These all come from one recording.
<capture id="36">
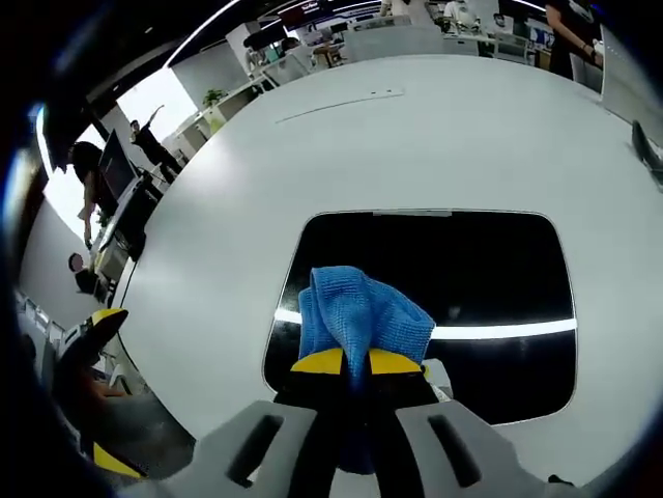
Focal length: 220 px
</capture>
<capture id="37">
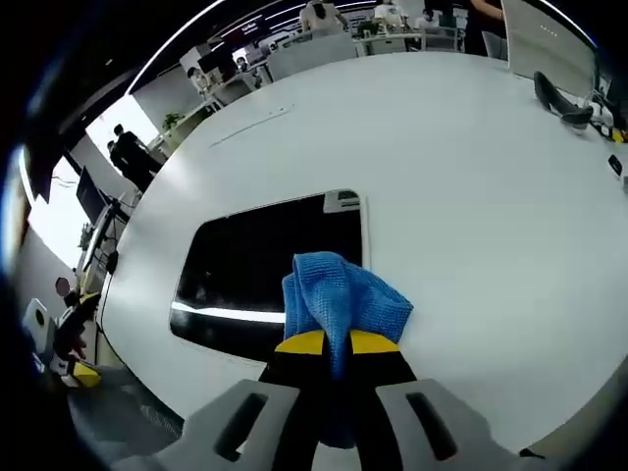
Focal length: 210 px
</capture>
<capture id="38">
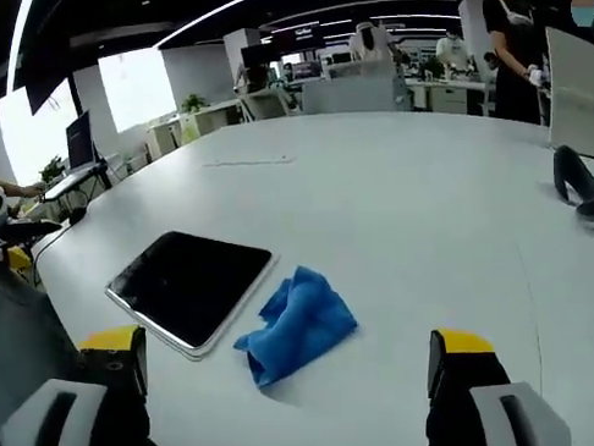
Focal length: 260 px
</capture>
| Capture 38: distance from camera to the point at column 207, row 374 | 7.6in |
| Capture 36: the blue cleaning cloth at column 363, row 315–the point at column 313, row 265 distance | 3.4in |
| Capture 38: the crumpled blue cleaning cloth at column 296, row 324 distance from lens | 7.8in |
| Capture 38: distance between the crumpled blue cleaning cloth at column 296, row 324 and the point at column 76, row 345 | 11.7in |
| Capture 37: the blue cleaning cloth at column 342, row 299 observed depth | 4.1in |
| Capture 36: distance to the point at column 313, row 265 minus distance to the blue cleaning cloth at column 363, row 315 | 3.0in |
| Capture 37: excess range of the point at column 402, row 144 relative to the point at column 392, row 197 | 1.5in |
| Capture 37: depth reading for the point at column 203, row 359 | 6.0in |
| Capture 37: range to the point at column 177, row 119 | 118.4in |
